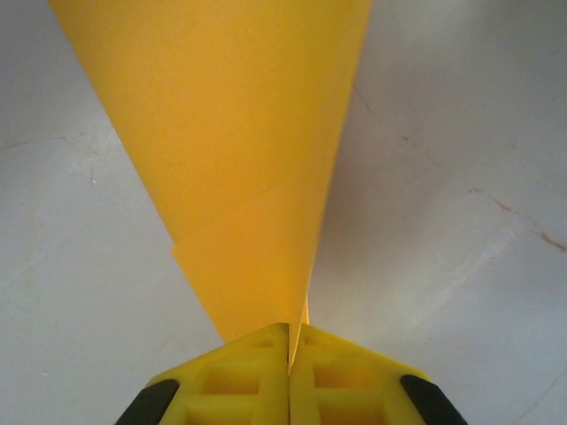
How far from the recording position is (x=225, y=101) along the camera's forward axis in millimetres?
104

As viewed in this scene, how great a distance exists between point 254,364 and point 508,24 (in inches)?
4.43

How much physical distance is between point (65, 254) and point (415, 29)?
0.13m

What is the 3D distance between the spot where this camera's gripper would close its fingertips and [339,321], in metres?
0.02

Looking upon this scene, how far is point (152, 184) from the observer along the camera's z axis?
0.352 feet

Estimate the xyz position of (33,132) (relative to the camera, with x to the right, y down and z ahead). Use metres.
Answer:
(-0.080, -0.025, 0.110)

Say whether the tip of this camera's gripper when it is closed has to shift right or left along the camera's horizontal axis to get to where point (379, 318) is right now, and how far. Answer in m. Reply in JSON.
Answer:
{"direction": "right", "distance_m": 0.027}

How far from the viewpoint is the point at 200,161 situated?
0.345ft

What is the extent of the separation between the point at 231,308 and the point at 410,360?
5.6 centimetres

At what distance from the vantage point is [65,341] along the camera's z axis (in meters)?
0.11

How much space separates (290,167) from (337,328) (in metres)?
0.05

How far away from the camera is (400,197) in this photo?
102 mm

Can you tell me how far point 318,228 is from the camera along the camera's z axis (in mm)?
104

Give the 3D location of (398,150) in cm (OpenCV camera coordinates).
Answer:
(3.3, -1.8, 10.2)

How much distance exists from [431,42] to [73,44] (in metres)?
0.11

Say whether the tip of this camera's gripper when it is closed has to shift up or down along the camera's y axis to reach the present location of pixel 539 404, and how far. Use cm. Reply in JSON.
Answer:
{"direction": "down", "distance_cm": 2.2}

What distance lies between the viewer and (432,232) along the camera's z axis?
0.334 ft

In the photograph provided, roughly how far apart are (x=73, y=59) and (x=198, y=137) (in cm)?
4.8

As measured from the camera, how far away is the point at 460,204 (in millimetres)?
101

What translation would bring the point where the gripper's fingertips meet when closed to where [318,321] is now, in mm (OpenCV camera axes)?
(9, -1, 12)

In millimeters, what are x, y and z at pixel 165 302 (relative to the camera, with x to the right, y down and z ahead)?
(-37, 28, 109)

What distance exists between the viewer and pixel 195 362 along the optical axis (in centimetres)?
7.1
